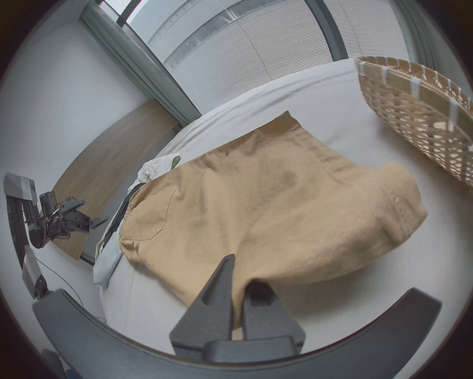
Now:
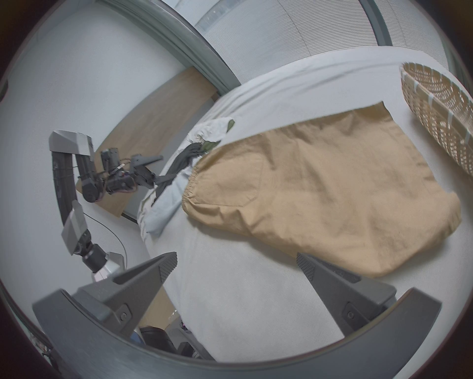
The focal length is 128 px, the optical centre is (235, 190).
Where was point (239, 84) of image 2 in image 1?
[200, 116]
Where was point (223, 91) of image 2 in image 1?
[184, 123]
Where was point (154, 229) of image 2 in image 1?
[100, 280]
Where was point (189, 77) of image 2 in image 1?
[150, 109]
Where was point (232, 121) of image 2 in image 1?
[178, 158]
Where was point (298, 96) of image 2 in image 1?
[240, 125]
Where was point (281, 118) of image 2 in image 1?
hidden
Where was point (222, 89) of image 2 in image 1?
[183, 122]
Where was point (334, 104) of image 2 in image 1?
hidden
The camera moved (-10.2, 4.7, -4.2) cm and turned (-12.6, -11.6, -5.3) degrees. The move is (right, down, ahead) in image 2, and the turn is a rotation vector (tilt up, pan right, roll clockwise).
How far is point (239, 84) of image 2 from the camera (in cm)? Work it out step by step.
Same point in image 1: (200, 116)
Lens distortion: too large to triangulate
Depth: about 104.3 cm
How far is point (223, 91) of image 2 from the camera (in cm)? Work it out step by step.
Same point in image 1: (184, 123)
Lens distortion: too large to triangulate
Depth: about 114.7 cm
